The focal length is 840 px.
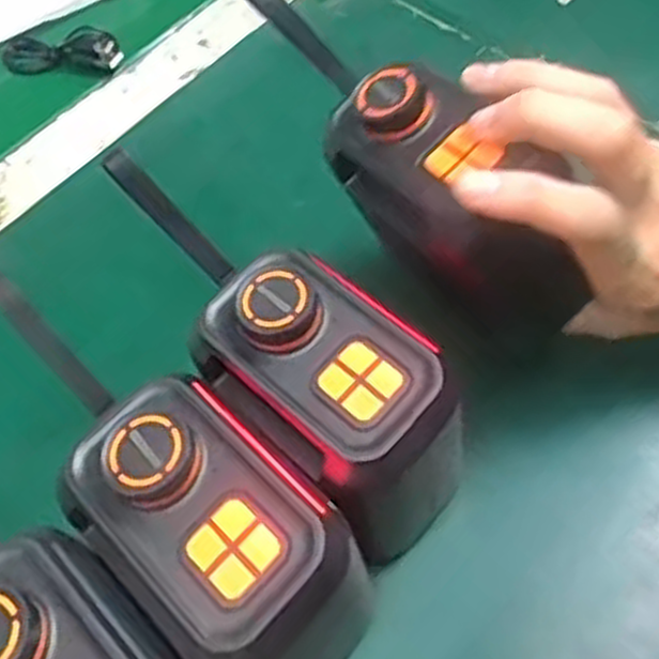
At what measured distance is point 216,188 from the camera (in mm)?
426

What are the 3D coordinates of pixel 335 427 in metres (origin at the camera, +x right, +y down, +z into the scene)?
(0.003, 0.027, 0.259)

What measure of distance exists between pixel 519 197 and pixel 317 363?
0.082 m

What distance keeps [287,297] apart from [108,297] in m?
0.167

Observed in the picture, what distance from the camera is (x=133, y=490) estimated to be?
0.248 metres

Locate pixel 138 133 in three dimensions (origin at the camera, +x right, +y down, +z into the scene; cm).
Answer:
(-10.2, -10.7, 45.0)

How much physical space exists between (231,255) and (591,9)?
285mm

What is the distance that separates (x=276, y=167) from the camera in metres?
0.426

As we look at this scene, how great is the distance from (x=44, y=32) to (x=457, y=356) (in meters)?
0.326

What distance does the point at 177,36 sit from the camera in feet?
1.583

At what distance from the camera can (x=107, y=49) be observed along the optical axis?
1.544 feet

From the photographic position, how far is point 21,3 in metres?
0.497

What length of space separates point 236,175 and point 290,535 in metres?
0.228

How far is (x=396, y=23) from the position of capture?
47.0 cm

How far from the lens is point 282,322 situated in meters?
0.265

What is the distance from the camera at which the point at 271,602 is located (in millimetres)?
242

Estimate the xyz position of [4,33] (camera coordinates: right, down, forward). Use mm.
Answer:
(-191, -176, 491)
